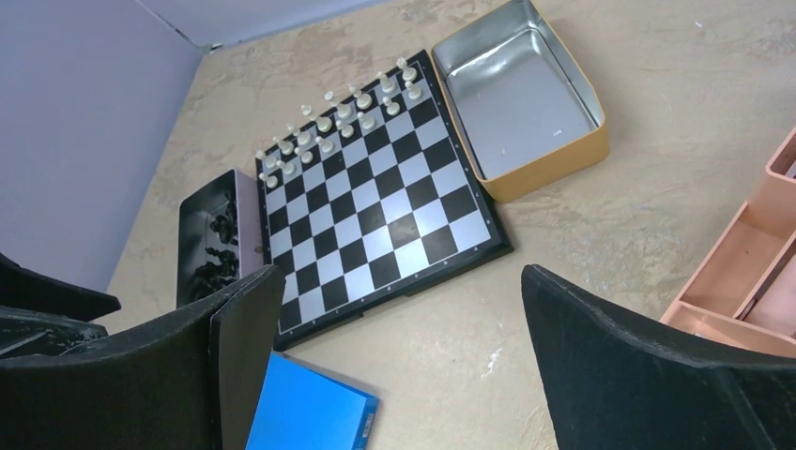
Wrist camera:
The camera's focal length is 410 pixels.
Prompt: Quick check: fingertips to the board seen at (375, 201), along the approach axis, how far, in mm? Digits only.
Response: 225

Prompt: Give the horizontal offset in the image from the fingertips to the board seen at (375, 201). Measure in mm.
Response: left 31

